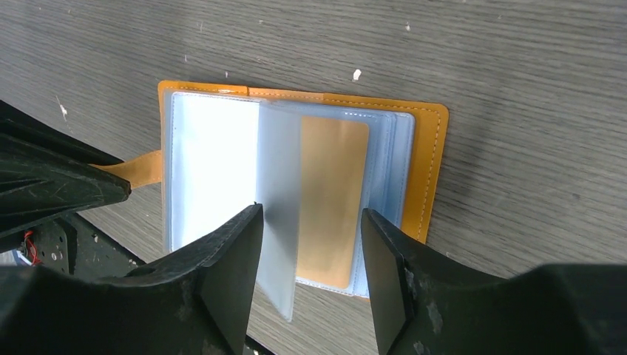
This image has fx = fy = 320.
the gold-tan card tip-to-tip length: 8.4 cm
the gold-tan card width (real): 2.9 cm
